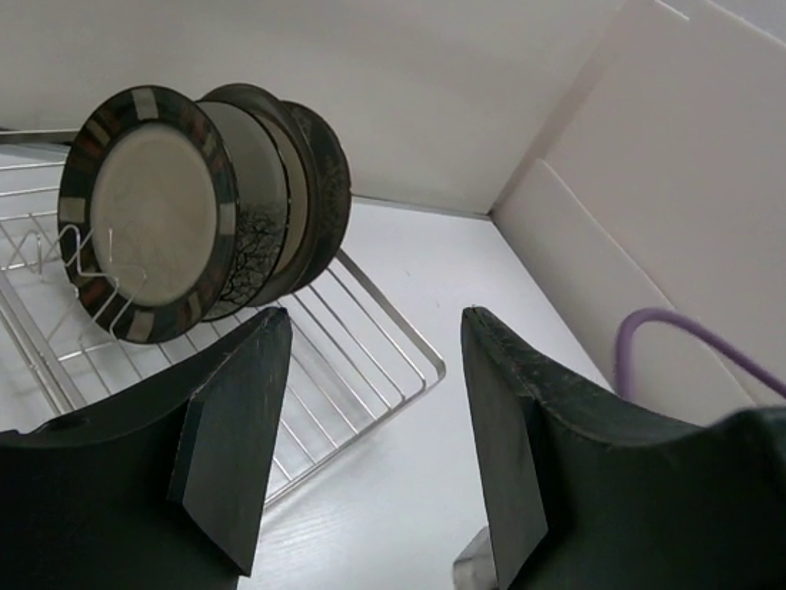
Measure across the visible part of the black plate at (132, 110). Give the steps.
True size ≈ 21.6 cm
Edges: (142, 342), (152, 86)
Size in the image = √((152 − 142)² + (342 − 86)²) = 256 px
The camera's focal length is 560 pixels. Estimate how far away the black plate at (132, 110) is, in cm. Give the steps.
Depth = focal length × true size / size in the image = 560 × 21.6 / 256 = 47.2 cm
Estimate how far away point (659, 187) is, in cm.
89.3
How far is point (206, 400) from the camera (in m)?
0.086
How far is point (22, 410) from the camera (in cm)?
43.1
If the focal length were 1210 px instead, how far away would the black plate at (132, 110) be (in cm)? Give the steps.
Depth = focal length × true size / size in the image = 1210 × 21.6 / 256 = 102.1 cm
